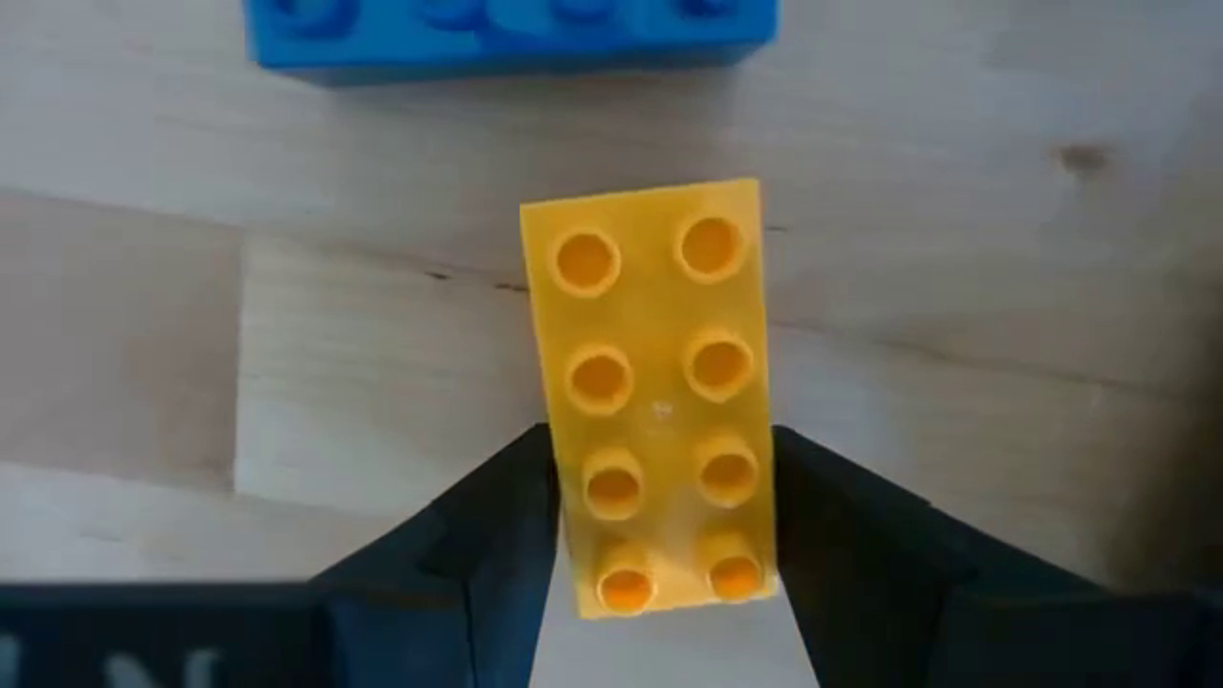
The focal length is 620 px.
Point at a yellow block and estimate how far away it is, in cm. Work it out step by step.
Position in the image: (658, 383)
Endpoints: (637, 191), (686, 607)
Apparent size = √((686 − 637)² + (607 − 191)²) = 419 px
True size ≈ 6.0 cm
Distance = focal length × true size ÷ apparent size = 620 × 6.0 ÷ 419 = 8.9 cm
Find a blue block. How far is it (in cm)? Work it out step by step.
Position in the image: (511, 29)
Endpoints: (247, 43), (767, 43)
Apparent size = 767 − 247 = 520 px
True size ≈ 6.3 cm
Distance = focal length × true size ÷ apparent size = 620 × 6.3 ÷ 520 = 7.5 cm
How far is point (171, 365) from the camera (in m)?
0.101
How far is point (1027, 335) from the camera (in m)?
0.106
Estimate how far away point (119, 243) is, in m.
0.097
